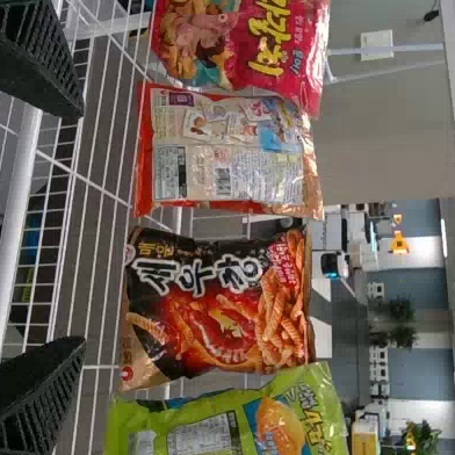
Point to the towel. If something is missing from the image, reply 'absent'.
absent

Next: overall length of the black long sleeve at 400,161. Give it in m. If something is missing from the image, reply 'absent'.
absent

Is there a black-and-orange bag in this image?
yes

